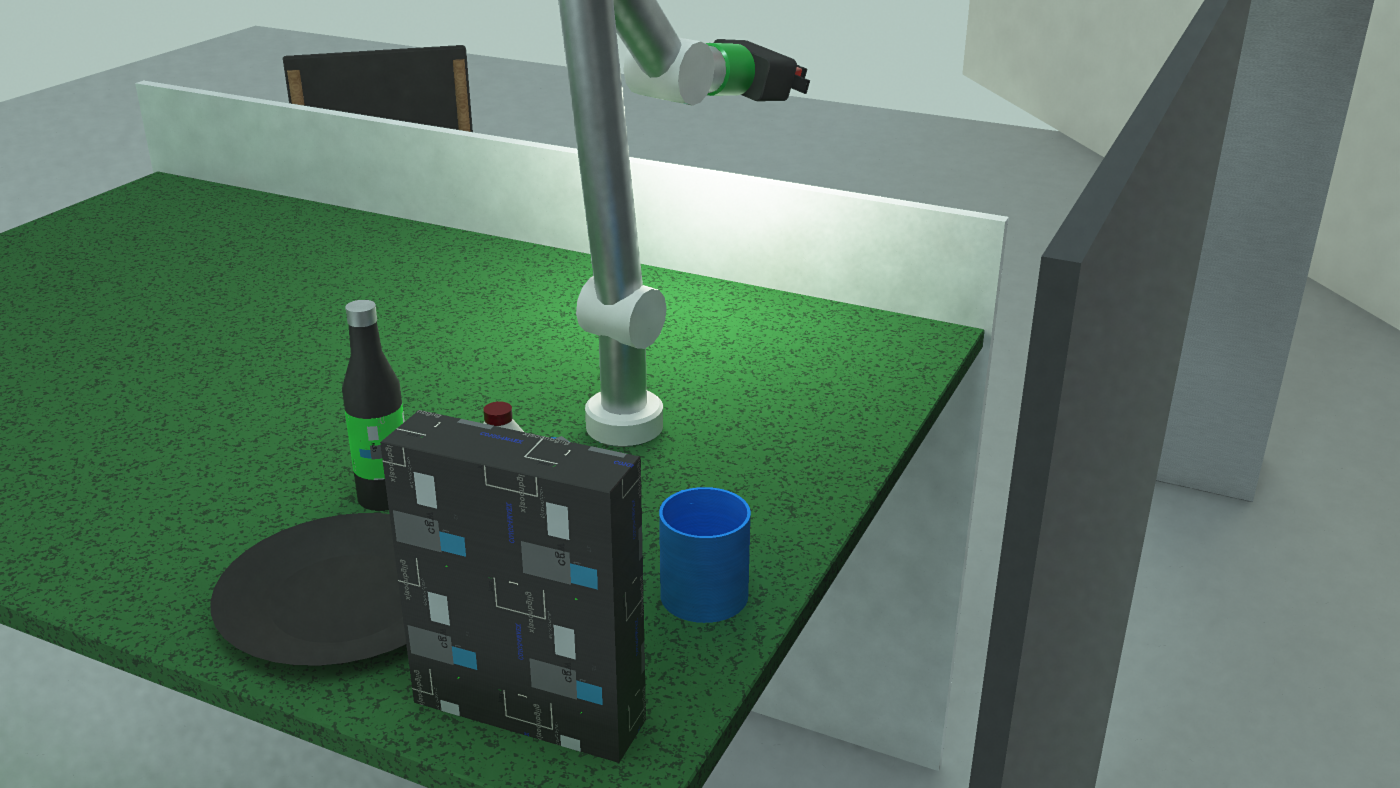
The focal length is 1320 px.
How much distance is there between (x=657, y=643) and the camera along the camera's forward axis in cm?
124.0

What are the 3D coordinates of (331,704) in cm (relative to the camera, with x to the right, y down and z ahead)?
(-32.5, 27.4, 116.5)

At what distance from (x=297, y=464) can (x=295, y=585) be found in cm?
24.3

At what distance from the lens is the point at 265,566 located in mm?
1324

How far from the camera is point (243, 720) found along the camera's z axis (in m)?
2.33

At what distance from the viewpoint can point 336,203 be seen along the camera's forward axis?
226.0 centimetres

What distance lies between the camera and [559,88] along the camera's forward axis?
233.06 inches

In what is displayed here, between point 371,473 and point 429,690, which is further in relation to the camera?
point 371,473

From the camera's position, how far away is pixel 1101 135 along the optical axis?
5.09 m

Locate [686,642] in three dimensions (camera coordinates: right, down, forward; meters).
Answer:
(-0.013, 0.234, 1.241)

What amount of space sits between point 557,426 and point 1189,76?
0.85 metres

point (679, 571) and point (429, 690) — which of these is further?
point (679, 571)

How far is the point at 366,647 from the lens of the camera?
1.21m

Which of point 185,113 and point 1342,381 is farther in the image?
point 1342,381

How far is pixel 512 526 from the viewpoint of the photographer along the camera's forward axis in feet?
3.37

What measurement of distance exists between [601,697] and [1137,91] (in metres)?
4.33

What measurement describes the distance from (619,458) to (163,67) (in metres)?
5.96

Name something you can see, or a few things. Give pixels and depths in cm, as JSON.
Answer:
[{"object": "bottle", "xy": [369, 404], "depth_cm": 137.2}, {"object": "plate", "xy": [314, 593], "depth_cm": 129.9}]
